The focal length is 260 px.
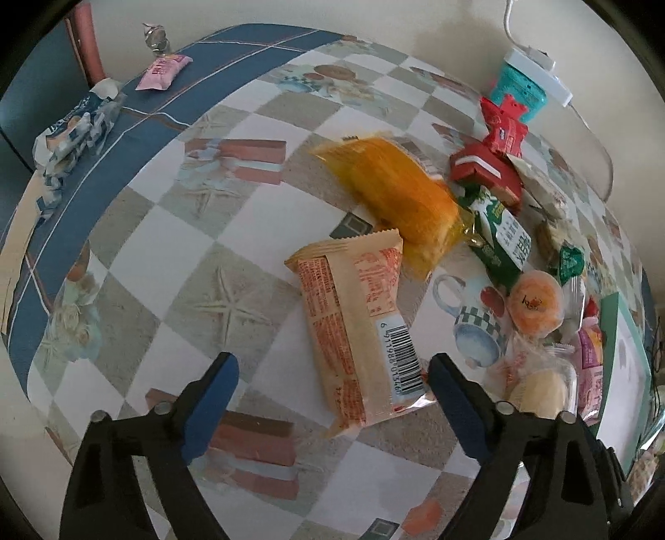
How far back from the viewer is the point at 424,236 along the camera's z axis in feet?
0.45

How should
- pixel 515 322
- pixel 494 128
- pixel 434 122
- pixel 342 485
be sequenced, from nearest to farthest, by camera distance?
pixel 342 485 < pixel 515 322 < pixel 494 128 < pixel 434 122

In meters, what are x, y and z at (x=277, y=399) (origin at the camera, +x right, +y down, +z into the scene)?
(-0.029, 0.062, 0.127)

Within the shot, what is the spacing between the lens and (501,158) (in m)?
0.19

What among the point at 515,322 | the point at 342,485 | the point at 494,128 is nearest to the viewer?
the point at 342,485

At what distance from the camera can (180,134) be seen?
177 millimetres

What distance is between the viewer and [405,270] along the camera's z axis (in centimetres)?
15.9

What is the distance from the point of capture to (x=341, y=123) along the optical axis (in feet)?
0.65

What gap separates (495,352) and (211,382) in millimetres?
175

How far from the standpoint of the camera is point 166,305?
133mm

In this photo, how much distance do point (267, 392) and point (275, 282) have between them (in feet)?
0.21

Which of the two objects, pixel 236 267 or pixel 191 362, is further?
pixel 236 267

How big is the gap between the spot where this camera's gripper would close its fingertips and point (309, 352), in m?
0.01

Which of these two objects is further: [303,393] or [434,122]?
[434,122]

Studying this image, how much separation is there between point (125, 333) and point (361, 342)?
14.7cm

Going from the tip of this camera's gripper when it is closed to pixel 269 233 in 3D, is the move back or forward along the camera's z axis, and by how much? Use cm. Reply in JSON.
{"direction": "forward", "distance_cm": 2.5}

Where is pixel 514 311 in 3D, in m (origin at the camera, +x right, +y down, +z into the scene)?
(0.138, 0.019, 0.156)

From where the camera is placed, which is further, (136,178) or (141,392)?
(136,178)

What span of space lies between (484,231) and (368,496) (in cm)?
19.0

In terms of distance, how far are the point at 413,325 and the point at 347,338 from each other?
0.06 metres

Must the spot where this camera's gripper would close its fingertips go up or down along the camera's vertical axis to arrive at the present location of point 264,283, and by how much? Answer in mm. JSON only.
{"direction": "up", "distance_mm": 36}

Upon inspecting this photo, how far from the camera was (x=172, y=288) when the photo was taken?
0.14 meters

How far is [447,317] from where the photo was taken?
0.504 feet

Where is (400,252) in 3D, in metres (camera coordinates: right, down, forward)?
(0.037, -0.018, 0.133)

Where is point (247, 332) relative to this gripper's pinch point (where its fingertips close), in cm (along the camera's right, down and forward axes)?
(-4.7, -0.9, 0.5)

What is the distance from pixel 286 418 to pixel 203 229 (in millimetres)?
128

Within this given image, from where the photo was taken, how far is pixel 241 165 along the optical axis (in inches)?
6.71
